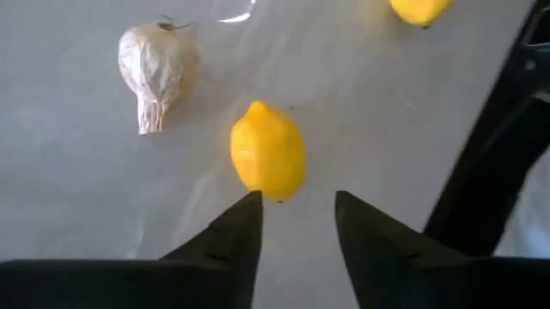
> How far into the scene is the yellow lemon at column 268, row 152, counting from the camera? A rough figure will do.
17cm.
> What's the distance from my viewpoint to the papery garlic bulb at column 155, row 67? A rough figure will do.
15cm.
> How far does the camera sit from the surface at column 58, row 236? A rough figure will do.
18cm.
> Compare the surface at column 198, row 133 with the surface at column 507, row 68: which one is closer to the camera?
The surface at column 198, row 133.
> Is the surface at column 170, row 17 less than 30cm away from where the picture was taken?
Yes.
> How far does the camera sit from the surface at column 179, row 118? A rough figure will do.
20cm.
